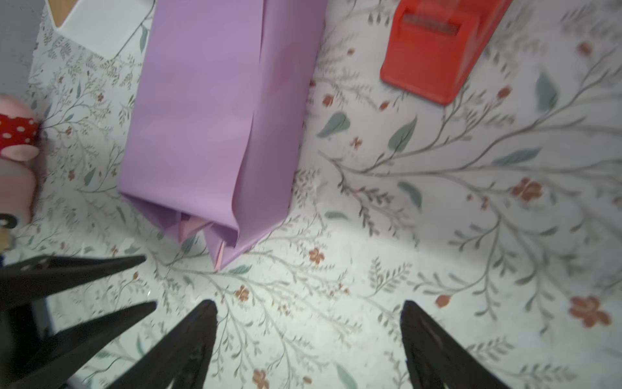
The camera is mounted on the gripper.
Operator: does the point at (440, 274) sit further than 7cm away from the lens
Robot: Yes
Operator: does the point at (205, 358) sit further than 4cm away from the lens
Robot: Yes
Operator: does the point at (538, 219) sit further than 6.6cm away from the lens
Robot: Yes
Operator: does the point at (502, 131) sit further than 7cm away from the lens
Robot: Yes
